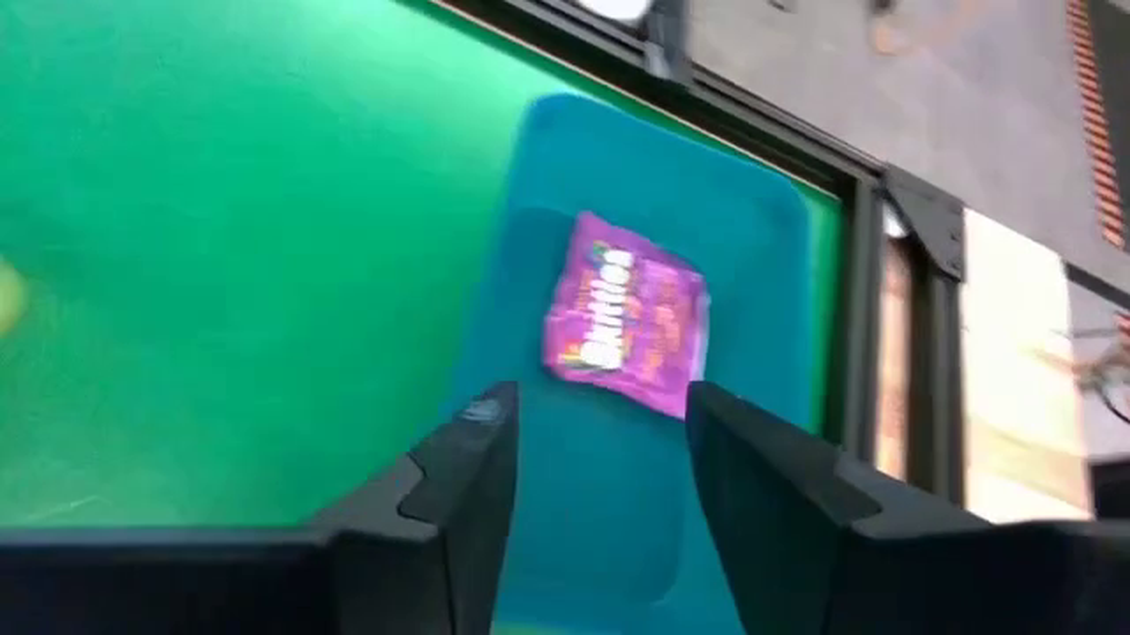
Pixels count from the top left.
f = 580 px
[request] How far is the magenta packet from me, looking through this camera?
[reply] ~263 mm
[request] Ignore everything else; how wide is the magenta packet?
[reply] ~74 mm
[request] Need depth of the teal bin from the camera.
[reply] ~270 mm
